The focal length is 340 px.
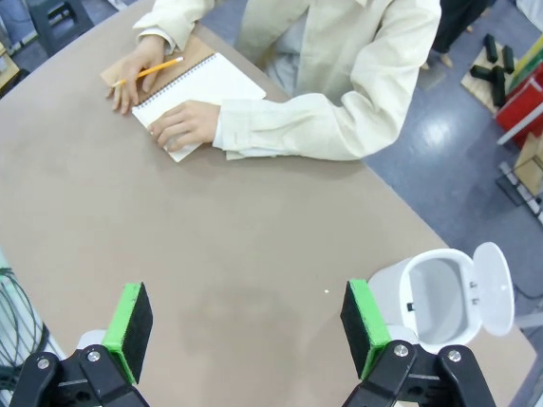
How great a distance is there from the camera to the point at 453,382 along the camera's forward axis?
8.0 centimetres

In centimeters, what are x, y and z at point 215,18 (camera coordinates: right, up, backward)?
(-32.7, 106.5, -177.7)

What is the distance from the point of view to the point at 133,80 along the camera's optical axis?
55.5 centimetres

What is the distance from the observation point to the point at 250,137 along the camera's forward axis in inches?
20.99

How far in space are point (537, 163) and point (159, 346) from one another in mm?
1787

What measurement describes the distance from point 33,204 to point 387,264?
626mm

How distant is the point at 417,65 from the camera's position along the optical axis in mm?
493

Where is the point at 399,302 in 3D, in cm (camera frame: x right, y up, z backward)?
(15.7, -12.1, -39.3)

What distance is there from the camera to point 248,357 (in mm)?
477

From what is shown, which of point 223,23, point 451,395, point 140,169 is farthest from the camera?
point 223,23

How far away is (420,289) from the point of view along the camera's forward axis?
0.512 m

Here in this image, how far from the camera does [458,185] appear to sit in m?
1.621

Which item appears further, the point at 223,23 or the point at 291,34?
the point at 223,23

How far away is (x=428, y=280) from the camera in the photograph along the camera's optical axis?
49.3 cm

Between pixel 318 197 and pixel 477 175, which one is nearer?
pixel 318 197

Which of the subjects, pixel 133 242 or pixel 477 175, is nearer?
pixel 133 242

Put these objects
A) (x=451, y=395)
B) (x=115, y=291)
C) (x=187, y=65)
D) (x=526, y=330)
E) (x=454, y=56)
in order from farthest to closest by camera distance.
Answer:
(x=454, y=56), (x=526, y=330), (x=187, y=65), (x=115, y=291), (x=451, y=395)

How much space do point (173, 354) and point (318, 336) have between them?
0.221 meters

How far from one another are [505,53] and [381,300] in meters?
2.467

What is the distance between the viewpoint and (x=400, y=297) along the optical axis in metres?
0.391

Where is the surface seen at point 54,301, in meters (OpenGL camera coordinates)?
(-0.356, -0.158, -0.472)

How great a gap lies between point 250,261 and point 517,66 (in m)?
2.546

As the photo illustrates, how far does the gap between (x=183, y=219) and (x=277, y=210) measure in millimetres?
151
